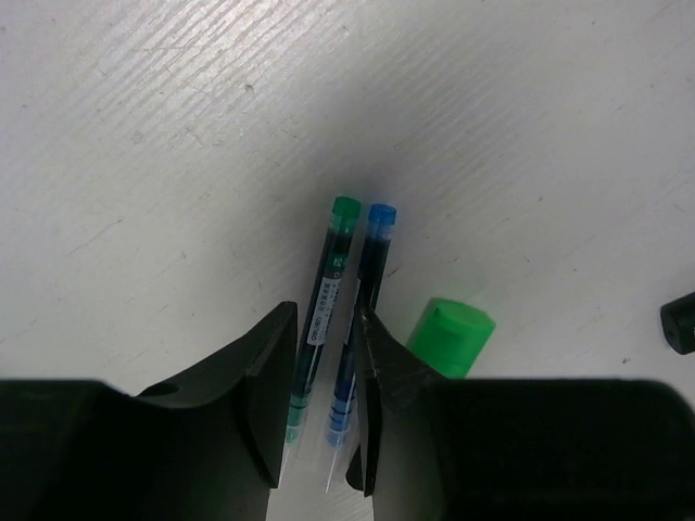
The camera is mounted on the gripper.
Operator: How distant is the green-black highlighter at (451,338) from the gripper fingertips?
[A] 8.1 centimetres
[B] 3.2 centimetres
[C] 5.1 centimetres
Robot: [C] 5.1 centimetres
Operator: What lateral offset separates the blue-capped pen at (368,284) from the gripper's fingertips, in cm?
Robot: 1.6 centimetres right.
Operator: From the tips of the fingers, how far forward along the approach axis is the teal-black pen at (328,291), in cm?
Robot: 1.1 centimetres.
